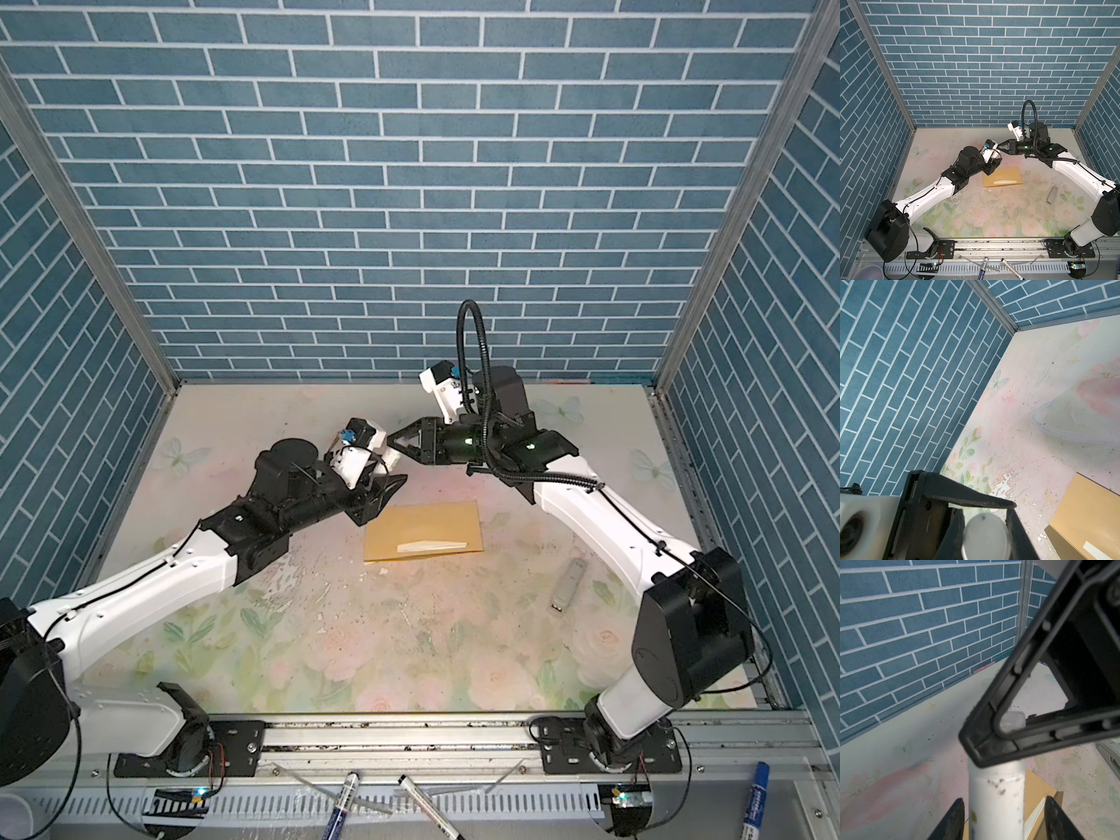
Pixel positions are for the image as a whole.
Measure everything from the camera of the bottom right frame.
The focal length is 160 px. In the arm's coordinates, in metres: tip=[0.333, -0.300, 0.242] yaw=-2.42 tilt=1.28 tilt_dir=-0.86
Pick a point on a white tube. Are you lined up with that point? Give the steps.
White tube: pixel (995, 792)
Going straight down, the gripper lands at: (1001, 804)
Error right in the picture ≈ -0.004 m
Error up in the picture ≈ -0.006 m (measured parallel to the ground, though from here the point appears above the landing spot)
Picture right, in the arm's axes = (cos(yaw), sin(yaw)) = (cos(-2.42), sin(-2.42)) = (-0.751, -0.661)
Picture up, in the arm's axes = (-sin(yaw), cos(yaw)) = (0.661, -0.751)
Move = error right * picture right + error up * picture up = -0.004 * (-0.751, -0.661) + (-0.006) * (0.661, -0.751) = (-0.001, 0.007) m
Target = tip + move = (0.333, -0.300) + (-0.001, 0.007) = (0.332, -0.293) m
Distance to move = sqrt((-0.001)^2 + 0.007^2) = 0.007 m
Lined up (within 0.02 m)? 0.007 < 0.02, so yes
